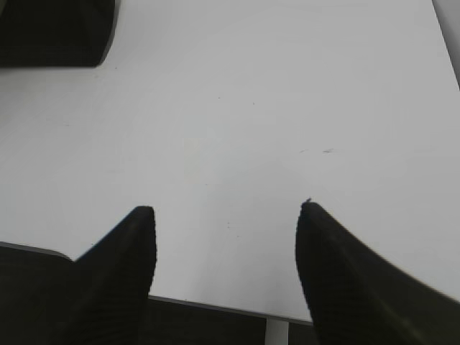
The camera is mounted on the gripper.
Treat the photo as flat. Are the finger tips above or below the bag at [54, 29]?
The finger tips appear below the bag at [54, 29] in the photo.
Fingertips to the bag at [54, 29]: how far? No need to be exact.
About 0.39 m straight-line.
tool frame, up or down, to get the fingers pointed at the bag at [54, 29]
Go up.
